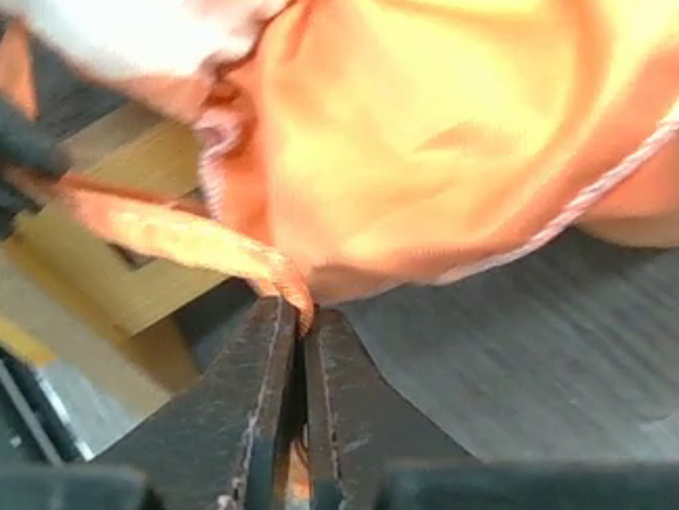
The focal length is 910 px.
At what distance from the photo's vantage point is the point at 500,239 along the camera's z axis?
0.396 feet

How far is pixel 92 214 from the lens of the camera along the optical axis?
0.455ft

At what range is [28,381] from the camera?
0.27 m

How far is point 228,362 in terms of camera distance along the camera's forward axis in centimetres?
11.4

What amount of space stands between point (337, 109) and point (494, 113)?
26mm

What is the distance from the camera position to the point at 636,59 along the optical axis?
0.359ft

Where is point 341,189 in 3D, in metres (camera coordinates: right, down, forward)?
(0.000, -0.010, 0.134)

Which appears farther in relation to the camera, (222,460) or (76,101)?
(76,101)

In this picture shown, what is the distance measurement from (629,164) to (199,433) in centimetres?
6.4

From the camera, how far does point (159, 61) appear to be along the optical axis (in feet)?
0.46

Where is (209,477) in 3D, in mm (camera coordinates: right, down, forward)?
(-11, 19, 79)

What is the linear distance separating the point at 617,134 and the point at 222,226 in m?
0.06

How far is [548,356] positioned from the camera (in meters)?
0.23

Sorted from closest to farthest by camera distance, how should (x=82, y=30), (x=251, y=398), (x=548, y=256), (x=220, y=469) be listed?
(x=220, y=469)
(x=251, y=398)
(x=82, y=30)
(x=548, y=256)

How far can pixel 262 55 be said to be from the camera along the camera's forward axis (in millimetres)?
147

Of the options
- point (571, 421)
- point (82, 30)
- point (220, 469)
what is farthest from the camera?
point (571, 421)

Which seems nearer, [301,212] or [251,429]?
[251,429]

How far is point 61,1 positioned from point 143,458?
76 mm

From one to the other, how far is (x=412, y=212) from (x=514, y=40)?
28 mm

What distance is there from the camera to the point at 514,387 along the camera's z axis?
9.03 inches

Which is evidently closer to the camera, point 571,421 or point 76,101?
point 76,101

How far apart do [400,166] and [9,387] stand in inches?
7.32

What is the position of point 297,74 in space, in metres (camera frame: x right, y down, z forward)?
(-0.007, -0.029, 0.144)
